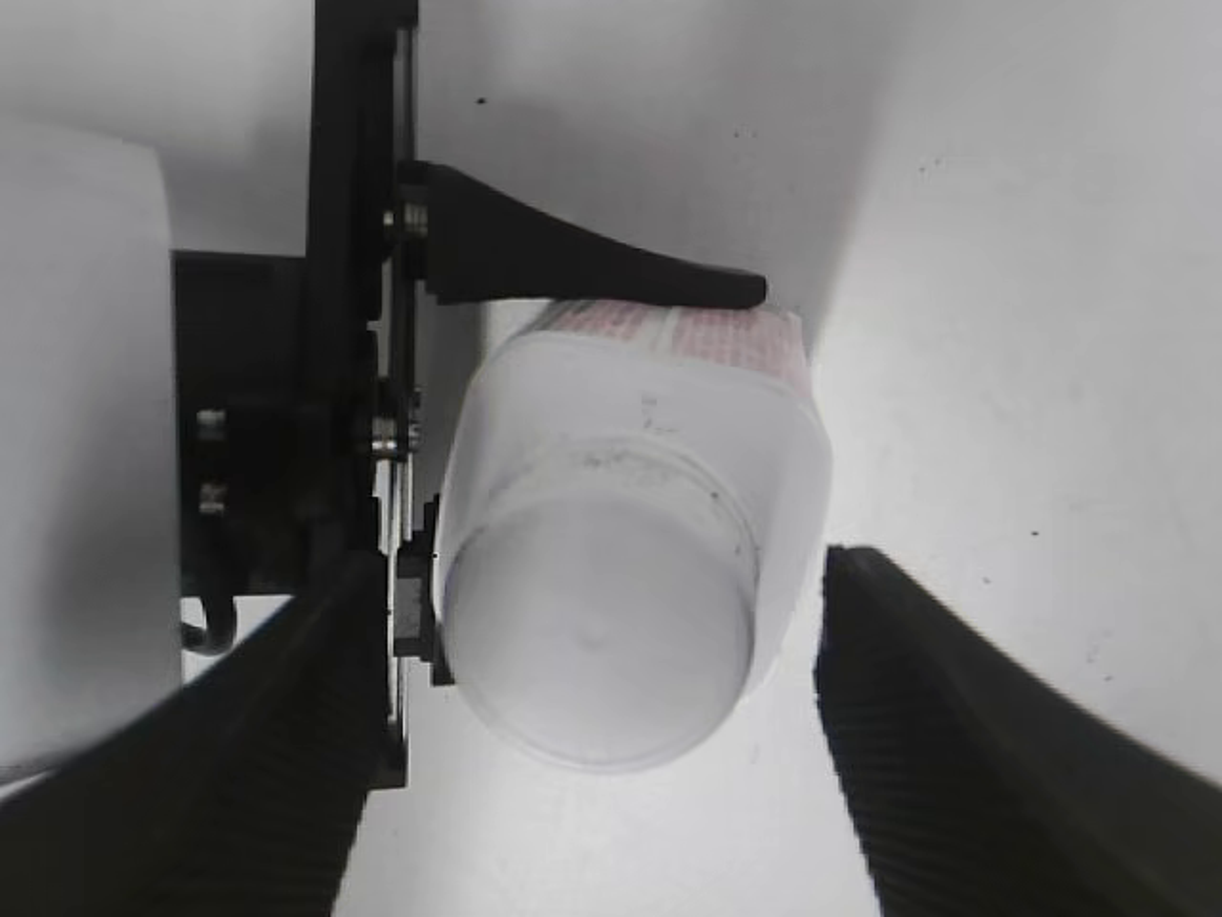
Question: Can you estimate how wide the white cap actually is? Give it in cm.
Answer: Around 3.8 cm

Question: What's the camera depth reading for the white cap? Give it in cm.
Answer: Around 11.4 cm

